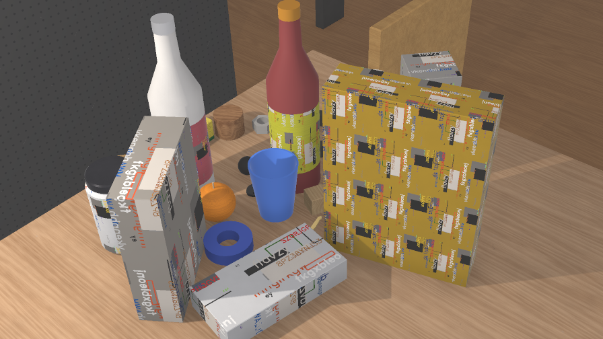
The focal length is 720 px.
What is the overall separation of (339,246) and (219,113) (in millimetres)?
351

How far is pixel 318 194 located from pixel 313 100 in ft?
0.469

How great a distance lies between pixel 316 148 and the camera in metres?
1.078

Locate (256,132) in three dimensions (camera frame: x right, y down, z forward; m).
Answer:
(-0.078, -0.064, 1.235)

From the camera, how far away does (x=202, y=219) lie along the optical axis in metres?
1.010

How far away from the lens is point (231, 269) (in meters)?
0.940

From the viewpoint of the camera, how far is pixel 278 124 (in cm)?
103.4

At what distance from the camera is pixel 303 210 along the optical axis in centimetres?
108.1

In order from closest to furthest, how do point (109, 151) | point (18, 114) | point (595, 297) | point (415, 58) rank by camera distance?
point (595, 297) < point (415, 58) < point (18, 114) < point (109, 151)

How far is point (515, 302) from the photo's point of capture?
0.933 m

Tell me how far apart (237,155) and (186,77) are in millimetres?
242

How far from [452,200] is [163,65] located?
16.44 inches

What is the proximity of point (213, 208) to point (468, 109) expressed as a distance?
0.408 metres

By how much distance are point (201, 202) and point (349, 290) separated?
0.780 ft

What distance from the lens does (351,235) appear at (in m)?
0.982

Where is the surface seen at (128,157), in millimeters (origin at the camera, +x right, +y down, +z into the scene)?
(-204, -14, 847)

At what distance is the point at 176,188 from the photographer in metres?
0.867

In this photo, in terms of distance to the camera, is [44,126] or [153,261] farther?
[44,126]

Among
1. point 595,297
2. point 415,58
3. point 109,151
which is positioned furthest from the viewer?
point 109,151

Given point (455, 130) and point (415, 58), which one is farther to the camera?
point (415, 58)

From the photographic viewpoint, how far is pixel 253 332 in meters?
0.898

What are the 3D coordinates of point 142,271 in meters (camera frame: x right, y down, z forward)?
(-0.193, 0.123, 0.866)

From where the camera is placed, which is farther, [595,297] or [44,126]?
[44,126]
